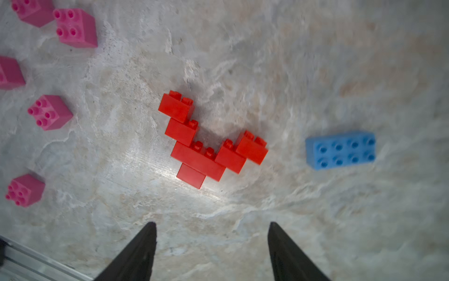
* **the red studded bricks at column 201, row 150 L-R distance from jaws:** Left by 1.8 cm
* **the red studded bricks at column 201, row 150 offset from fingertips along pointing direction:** 10.4 cm
